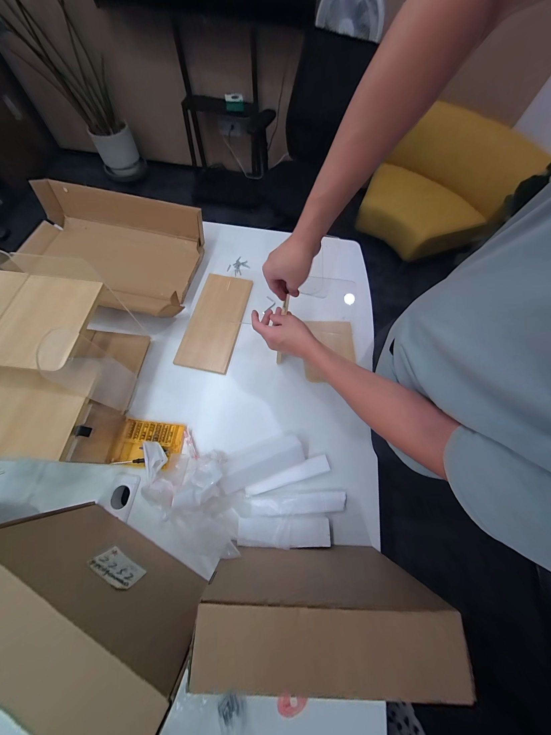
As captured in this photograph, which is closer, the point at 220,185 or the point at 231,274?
the point at 231,274

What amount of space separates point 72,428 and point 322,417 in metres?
0.573

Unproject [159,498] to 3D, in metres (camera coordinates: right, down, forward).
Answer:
(-0.244, 0.274, 0.504)

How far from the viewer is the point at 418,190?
1.605m

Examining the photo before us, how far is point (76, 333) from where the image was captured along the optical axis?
1.450 ft

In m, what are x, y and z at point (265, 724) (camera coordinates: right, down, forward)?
(-0.024, 0.833, 0.561)

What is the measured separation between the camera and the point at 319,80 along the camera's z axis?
1235 millimetres

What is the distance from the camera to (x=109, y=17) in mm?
1304

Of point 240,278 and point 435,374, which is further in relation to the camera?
point 240,278

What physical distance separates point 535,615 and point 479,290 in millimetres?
1671

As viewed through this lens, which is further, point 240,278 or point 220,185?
point 220,185

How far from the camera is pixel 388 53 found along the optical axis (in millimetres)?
221

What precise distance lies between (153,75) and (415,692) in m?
2.736

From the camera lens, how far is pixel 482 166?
1.454m

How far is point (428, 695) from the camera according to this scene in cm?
27.8

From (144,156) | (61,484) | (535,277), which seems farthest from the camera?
(144,156)

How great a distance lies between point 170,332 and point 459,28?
733 millimetres

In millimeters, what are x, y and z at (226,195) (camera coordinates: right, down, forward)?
(-438, -1537, 2151)

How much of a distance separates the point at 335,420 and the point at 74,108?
2580mm

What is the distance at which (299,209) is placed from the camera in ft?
5.875

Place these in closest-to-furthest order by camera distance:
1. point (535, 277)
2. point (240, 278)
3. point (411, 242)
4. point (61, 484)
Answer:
point (535, 277) < point (61, 484) < point (240, 278) < point (411, 242)

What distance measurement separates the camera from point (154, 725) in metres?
0.249

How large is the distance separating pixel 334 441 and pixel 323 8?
1.933 m
